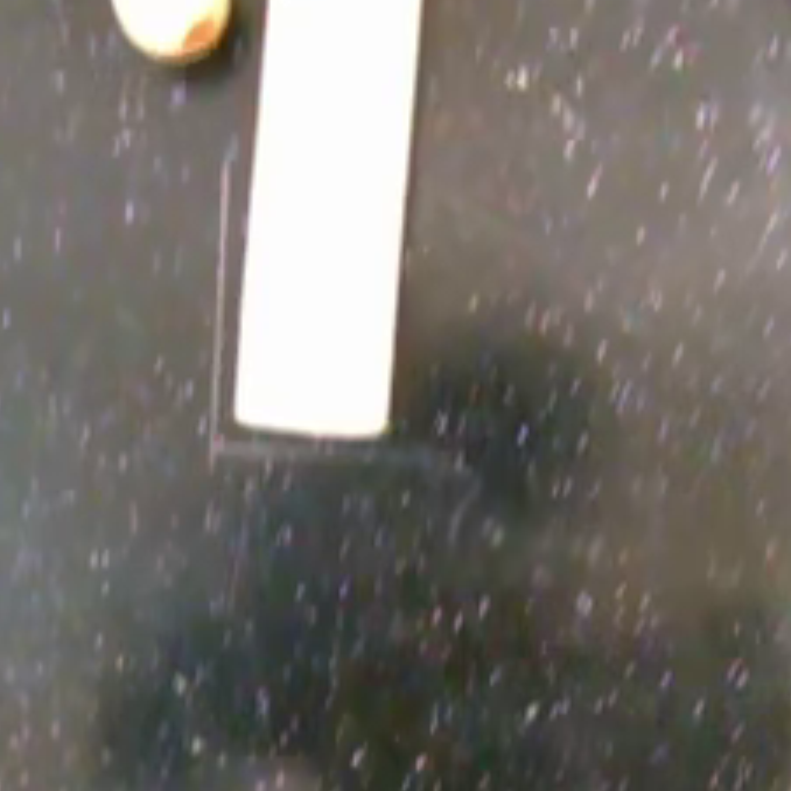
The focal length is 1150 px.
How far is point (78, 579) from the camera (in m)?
0.128
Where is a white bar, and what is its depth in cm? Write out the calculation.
Position in the image: (316, 201)
Endpoints: (252, 166), (409, 179)
Size in the image = sqrt((409 - 252)^2 + (179 - 166)^2) = 158 px
Real size: about 1.4 cm
Distance = focal length * real size / size in the image = 1150 * 1.4 / 158 = 10.2 cm
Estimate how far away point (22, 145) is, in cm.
12.3
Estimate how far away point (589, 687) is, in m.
0.128
